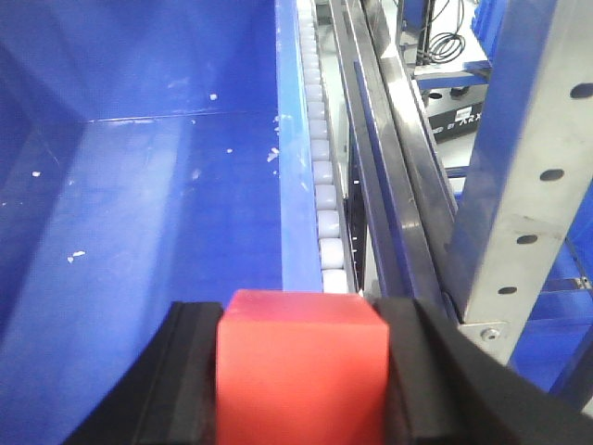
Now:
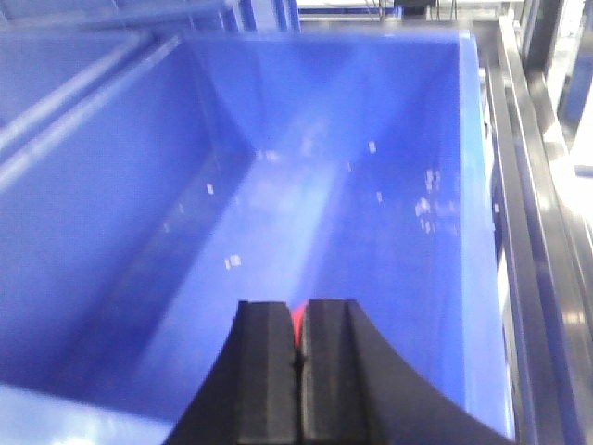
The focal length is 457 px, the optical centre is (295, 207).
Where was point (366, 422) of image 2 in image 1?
on the gripper
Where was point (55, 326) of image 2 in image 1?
out of view
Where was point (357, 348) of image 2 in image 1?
on the gripper
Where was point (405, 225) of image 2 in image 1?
[258, 178]
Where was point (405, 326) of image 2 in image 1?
[267, 285]
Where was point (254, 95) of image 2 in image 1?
[63, 58]
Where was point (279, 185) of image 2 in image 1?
[119, 157]
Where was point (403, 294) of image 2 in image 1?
[263, 251]
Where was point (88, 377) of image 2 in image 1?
out of view
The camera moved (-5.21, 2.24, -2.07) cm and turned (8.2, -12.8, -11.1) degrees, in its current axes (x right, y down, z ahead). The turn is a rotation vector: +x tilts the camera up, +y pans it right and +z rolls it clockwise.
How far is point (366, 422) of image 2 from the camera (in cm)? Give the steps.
In image 1: it moves with the camera, so can't triangulate
Depth by eye ≈ 8.3 cm
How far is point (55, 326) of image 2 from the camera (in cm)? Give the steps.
In image 1: out of view, so can't triangulate
Depth by eye ≈ 40.0 cm
